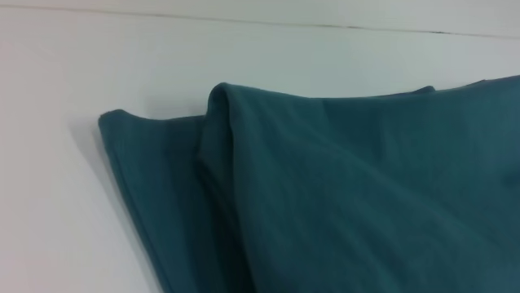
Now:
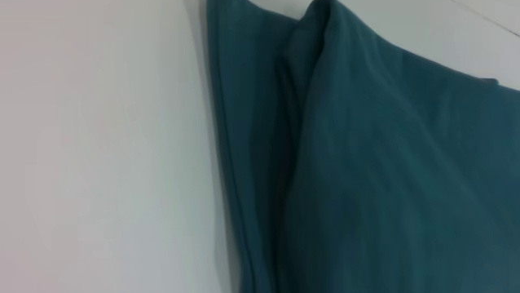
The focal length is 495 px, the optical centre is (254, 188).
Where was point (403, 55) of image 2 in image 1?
[325, 103]
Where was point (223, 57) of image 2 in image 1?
[134, 186]
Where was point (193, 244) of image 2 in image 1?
out of view
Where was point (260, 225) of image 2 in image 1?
out of view
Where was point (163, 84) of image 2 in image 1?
[79, 239]
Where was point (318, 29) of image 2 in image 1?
[223, 120]
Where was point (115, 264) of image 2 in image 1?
out of view
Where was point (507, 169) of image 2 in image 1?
[475, 171]
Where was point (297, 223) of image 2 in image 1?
out of view
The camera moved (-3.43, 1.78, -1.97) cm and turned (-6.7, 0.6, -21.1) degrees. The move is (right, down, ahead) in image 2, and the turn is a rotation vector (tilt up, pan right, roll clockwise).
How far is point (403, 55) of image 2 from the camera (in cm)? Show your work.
Match in image 1: (325, 103)
Lens distortion: small
Corrected for the turn = (325, 103) rotated by (6.7, -0.6, 21.1) degrees = (359, 75)
Parallax in x = 359 - 403 = -44 px
Pixels from centre = 359 - 254 = 105 px
Depth = (focal length × move right - pixels from centre × move ahead) / parallax = (495 × (-3.43) - 105 × (-1.97)) / (-44) = (-1697.85 - (-206.85)) / (-44) = -1491 / (-44) = 33.9 cm
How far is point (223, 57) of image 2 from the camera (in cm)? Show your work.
Match in image 1: (134, 186)
Lens distortion: small
Corrected for the turn = (134, 186) rotated by (6.7, -0.6, 21.1) degrees = (147, 84)
Parallax in x = 147 - 223 = -76 px
Pixels from centre = 147 - 254 = -107 px
Depth = (focal length × move right - pixels from centre × move ahead) / parallax = (495 × (-3.43) - (-107) × (-1.97)) / (-76) = (-1697.85 - 210.79) / (-76) = -1908.64 / (-76) = 25.1 cm
